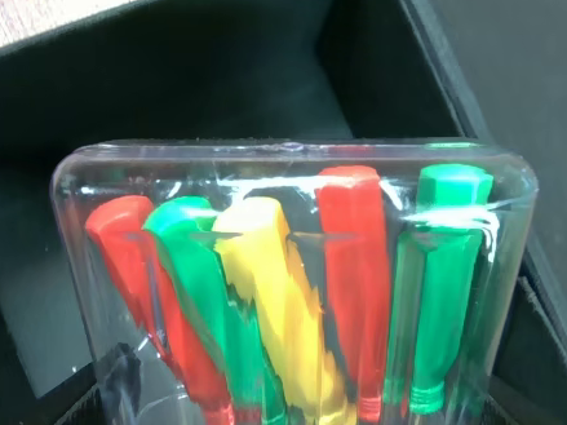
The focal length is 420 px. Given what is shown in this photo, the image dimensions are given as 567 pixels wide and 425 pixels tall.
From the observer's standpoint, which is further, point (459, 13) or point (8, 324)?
point (459, 13)

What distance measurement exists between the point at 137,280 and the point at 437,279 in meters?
0.047

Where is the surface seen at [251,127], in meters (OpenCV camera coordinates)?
(-0.015, -0.039, 0.194)

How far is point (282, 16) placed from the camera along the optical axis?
0.154 m

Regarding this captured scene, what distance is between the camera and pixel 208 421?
75mm

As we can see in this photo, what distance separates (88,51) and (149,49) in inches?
0.77

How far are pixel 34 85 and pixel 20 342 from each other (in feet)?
0.362

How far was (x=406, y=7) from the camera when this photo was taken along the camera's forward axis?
12.4 centimetres

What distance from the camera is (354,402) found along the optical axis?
0.073 m

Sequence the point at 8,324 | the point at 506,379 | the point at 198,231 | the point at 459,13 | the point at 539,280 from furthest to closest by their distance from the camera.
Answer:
the point at 459,13 → the point at 8,324 → the point at 506,379 → the point at 539,280 → the point at 198,231

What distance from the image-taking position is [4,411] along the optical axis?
0.529ft

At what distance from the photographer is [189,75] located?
168 mm

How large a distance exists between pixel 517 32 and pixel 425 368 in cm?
21.4

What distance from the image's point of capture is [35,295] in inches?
7.11

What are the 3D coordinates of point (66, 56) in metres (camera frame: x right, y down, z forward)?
(-0.066, -0.048, 0.128)

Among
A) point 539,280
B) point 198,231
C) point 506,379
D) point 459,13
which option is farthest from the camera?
point 459,13

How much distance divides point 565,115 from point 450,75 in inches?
5.35

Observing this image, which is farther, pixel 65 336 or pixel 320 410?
pixel 65 336

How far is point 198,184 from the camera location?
6.6 centimetres

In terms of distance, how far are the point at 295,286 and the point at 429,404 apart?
3.4 centimetres

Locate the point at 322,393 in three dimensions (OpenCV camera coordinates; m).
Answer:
(0.007, 0.031, 0.072)

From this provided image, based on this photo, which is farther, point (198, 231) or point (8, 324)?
point (8, 324)

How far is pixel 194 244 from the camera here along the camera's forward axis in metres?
0.063
